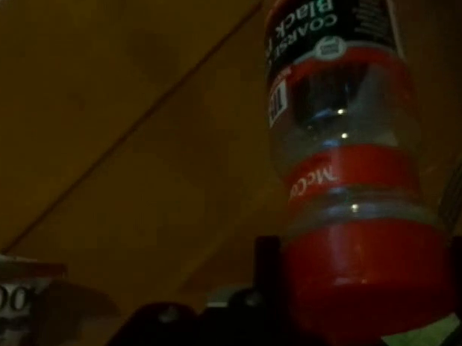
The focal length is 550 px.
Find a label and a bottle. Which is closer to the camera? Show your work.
Label: pixel (332, 14), depth: about 19.0 cm
Bottle: pixel (365, 255), depth: about 14.6 cm
Depths: 14.6 < 19.0
Answer: bottle
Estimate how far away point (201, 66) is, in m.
0.283
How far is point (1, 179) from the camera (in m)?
0.267
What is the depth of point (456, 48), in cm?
32.7
